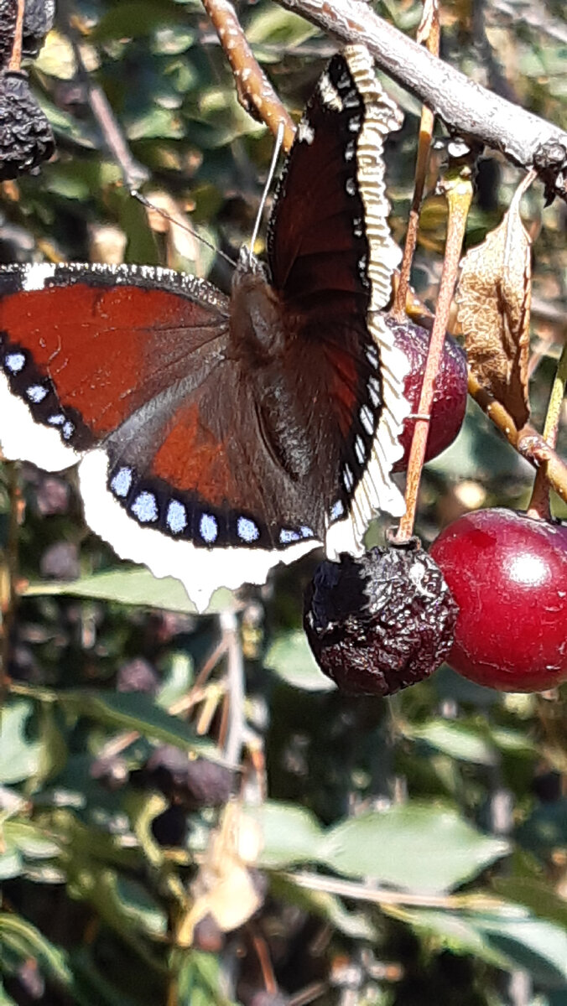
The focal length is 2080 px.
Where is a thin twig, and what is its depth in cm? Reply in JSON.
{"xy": [438, 337], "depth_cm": 20.4}
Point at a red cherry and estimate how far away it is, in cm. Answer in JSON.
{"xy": [443, 388], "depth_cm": 22.0}
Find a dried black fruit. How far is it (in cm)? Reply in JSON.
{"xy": [380, 619], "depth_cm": 21.8}
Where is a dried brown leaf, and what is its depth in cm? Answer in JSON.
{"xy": [498, 311], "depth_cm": 21.8}
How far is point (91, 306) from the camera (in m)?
0.242
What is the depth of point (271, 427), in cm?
24.2
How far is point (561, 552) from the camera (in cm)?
22.6
